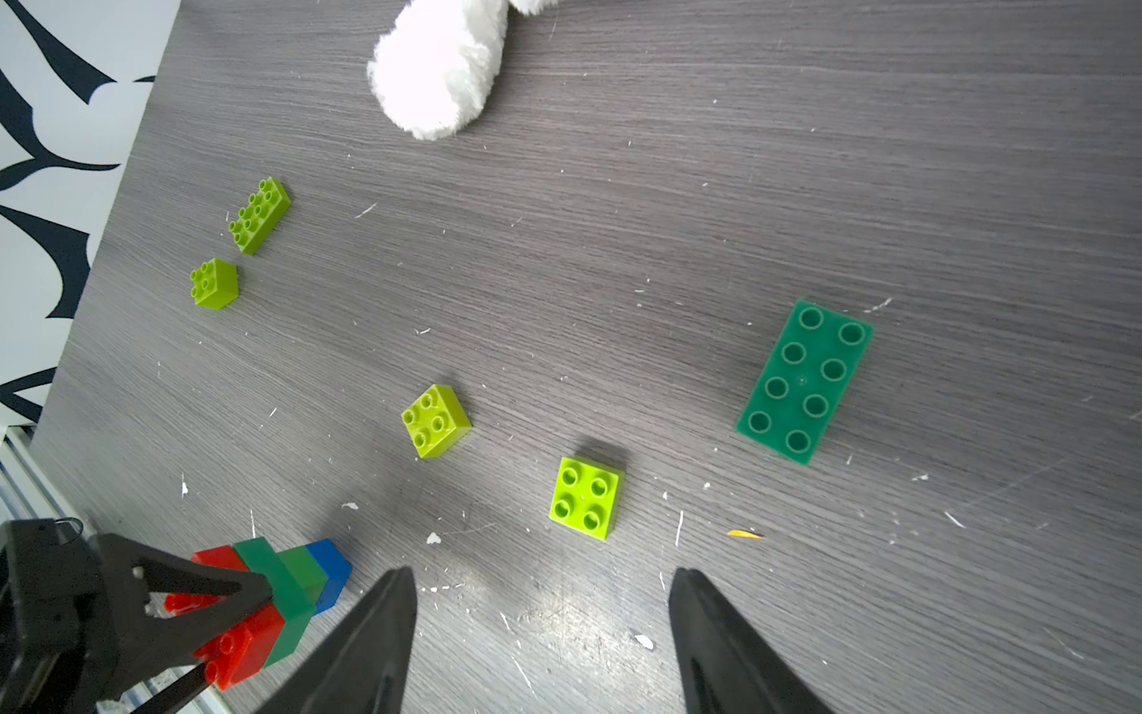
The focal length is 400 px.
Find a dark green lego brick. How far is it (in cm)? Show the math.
Pixel: (822, 343)
Edges: (770, 447), (837, 313)
Apparent size = sqrt((837 - 770)^2 + (447 - 313)^2) = 150 px
Physical size: about 6.3 cm
Depth = focal length * physical size / apparent size = 400 * 6.3 / 150 = 16.8 cm
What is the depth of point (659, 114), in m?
0.245
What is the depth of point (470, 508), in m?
0.258
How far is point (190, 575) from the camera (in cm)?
21.1
